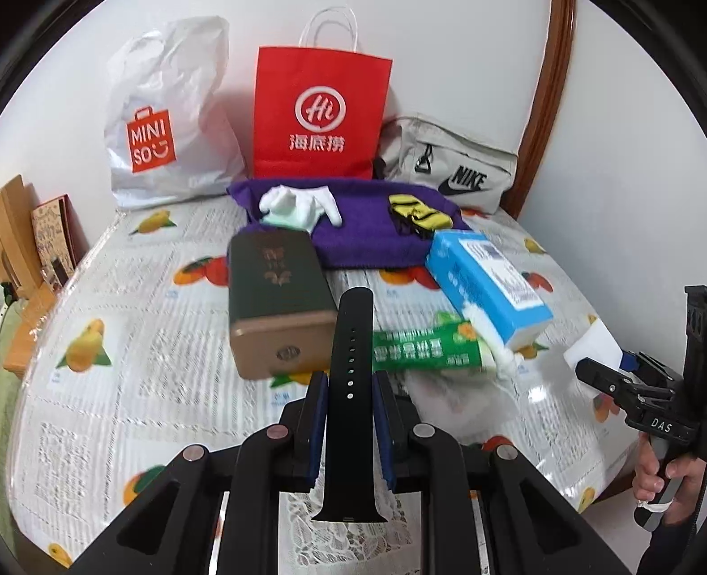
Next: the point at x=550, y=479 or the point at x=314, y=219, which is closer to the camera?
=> The point at x=550, y=479.
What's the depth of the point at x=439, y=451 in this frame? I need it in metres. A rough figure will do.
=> 0.07 meters.
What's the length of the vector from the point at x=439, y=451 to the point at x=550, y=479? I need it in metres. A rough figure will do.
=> 0.23 meters.
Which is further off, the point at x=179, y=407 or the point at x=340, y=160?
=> The point at x=340, y=160.
